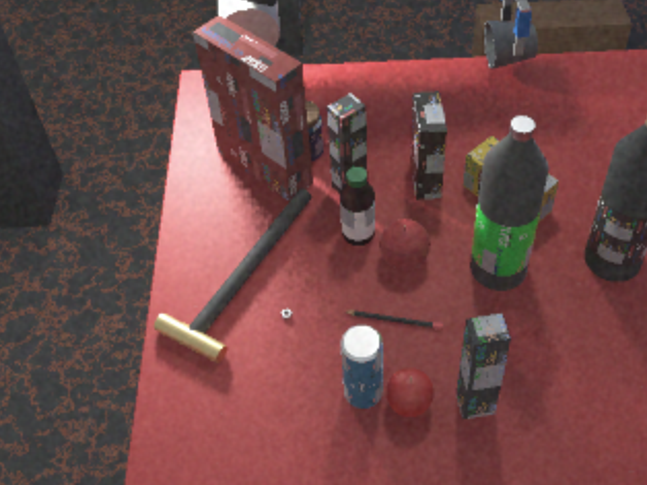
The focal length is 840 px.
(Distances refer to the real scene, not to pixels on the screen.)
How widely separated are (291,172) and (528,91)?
49.7 centimetres

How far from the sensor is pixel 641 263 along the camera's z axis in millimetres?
1259

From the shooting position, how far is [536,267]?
51.10 inches

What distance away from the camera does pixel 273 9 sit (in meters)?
1.379

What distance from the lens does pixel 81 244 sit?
100.79 inches

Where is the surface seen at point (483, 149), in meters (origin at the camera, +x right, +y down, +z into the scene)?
(0.259, -0.150, 1.349)

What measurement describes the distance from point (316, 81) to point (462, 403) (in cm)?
70.9

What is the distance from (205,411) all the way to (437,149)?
51.3 centimetres

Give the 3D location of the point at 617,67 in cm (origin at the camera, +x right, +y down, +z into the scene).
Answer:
(56.3, -33.4, 156.5)

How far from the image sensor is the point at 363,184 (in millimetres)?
1248

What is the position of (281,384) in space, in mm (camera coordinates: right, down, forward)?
(-57, 195, 1205)

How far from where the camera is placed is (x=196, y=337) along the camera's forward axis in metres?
1.228

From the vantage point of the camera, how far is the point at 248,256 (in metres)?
1.310

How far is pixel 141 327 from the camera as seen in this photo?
7.793ft

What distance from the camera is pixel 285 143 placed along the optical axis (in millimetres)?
1296
